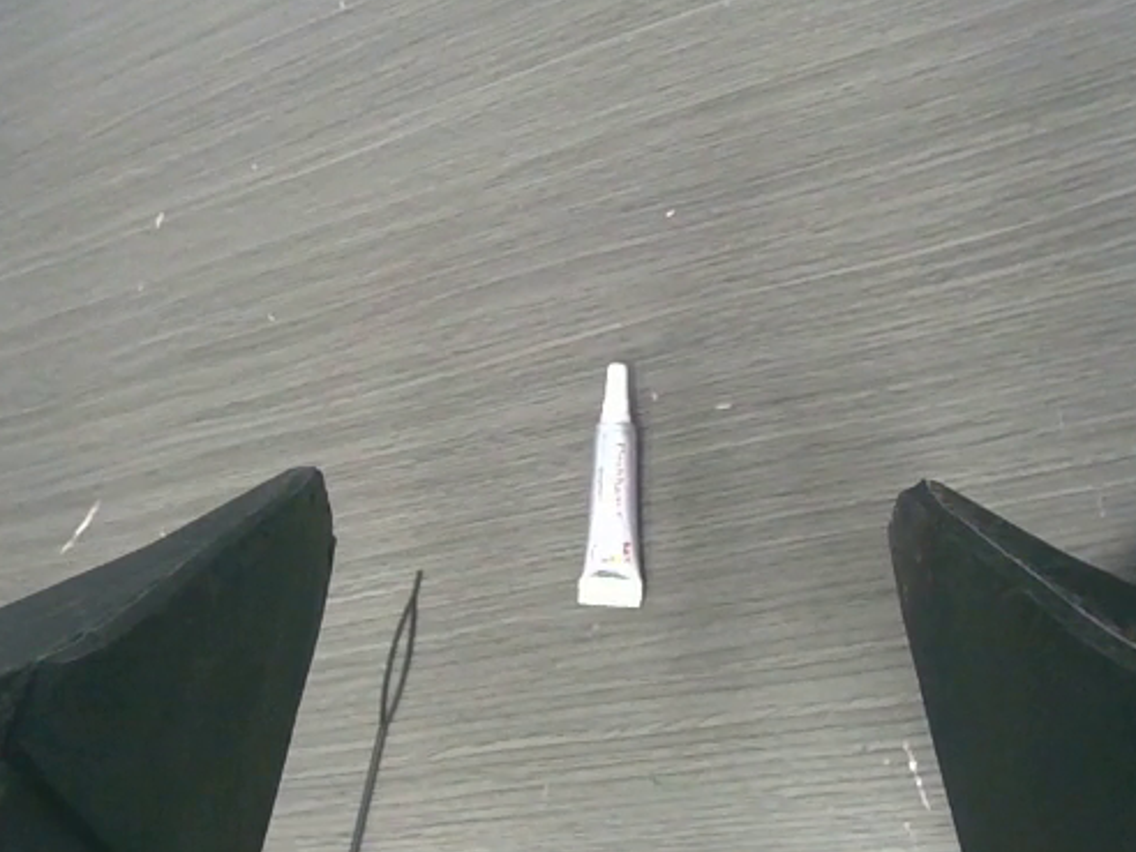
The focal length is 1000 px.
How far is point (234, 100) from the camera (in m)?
0.39
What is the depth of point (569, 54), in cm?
33.8
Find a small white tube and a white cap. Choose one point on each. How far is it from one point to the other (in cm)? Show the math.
Small white tube: at (608, 583), depth ≈ 29.1 cm
White cap: at (615, 414), depth ≈ 29.9 cm
Difference across the image ≈ 4.9 cm
Depth difference = 29.9 − 29.1 = 0.8 cm
Straight-line distance = √(difference across the image² + depth difference²) = √(4.9² + 0.8²) = 5.0 cm
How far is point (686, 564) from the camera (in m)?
0.29
